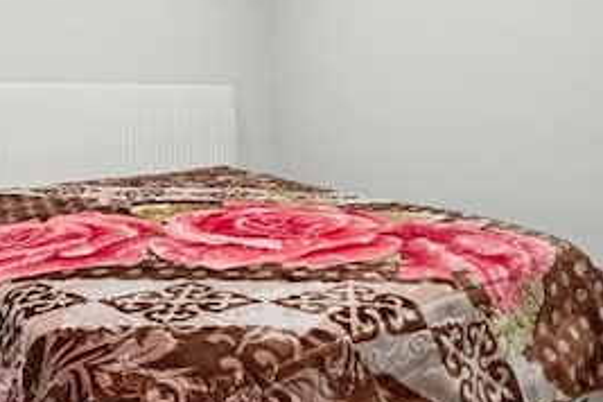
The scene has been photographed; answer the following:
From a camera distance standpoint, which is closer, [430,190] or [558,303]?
[558,303]

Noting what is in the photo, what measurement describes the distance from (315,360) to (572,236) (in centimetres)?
183

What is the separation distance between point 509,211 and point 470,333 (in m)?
1.53

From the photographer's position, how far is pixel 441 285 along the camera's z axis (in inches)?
53.0

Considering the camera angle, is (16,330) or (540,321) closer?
(16,330)

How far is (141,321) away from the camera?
108 centimetres

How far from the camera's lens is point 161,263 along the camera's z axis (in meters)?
1.45

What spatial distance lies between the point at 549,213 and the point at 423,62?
0.96 metres

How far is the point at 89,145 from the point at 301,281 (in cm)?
203

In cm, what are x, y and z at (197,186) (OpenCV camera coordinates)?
(-47, -8, 267)

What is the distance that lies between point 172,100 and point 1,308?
7.16 ft

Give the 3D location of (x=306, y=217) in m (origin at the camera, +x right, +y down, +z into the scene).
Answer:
(0.01, 0.04, 1.89)

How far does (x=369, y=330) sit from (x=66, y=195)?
1.69 m

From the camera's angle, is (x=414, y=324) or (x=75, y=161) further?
(x=75, y=161)

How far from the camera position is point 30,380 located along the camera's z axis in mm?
1064

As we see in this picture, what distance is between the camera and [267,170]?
4.03 m

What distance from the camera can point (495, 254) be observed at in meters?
1.56

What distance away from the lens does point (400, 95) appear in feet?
10.3

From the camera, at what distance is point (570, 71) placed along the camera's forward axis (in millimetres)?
2426

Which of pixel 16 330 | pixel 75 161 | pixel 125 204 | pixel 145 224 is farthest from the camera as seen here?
pixel 75 161

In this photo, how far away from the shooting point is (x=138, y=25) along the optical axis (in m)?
3.22

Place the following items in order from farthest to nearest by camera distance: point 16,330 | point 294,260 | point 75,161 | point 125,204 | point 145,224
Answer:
1. point 75,161
2. point 125,204
3. point 145,224
4. point 294,260
5. point 16,330

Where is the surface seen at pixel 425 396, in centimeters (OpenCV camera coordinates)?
(24, 37, 124)
